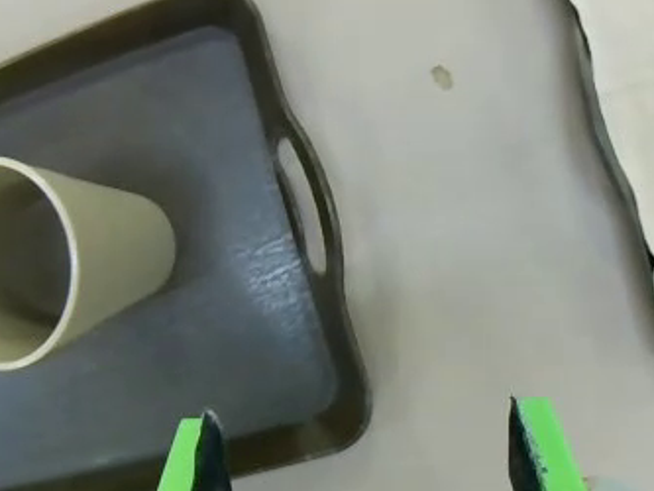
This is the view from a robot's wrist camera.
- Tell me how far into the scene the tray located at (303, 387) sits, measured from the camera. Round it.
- I'd say 43 centimetres.
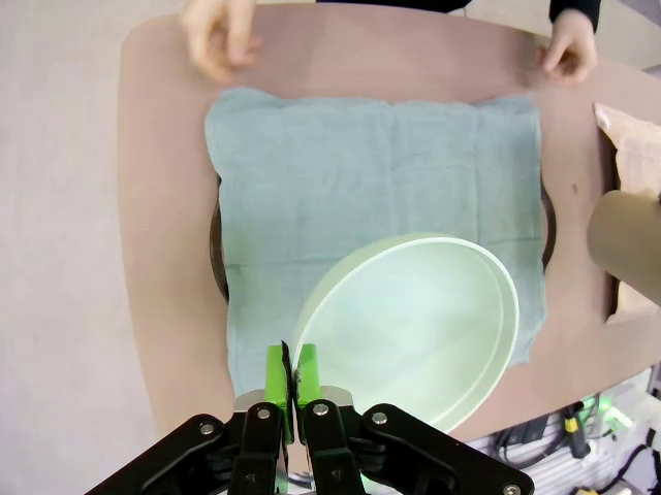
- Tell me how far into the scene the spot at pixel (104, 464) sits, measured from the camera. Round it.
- I'd say 115 centimetres.
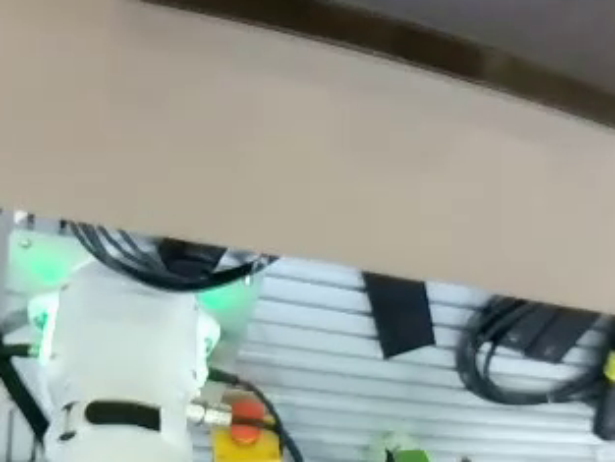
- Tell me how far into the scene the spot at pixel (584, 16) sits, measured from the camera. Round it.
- I'd say 42 centimetres.
